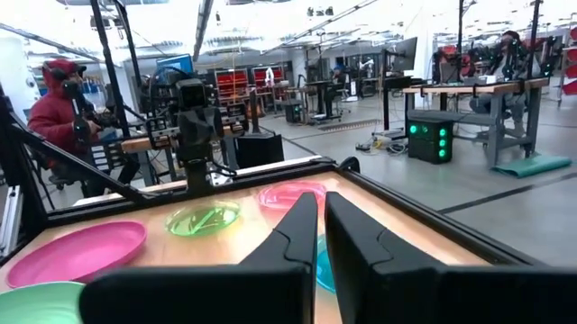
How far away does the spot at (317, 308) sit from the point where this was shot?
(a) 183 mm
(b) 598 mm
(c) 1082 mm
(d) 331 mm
d
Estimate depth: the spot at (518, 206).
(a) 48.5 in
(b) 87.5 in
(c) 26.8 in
b
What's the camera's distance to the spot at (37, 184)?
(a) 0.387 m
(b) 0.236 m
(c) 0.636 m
c
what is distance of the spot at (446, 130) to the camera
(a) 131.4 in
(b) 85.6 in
a
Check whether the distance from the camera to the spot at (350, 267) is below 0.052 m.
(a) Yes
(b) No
b
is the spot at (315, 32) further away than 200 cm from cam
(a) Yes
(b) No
a
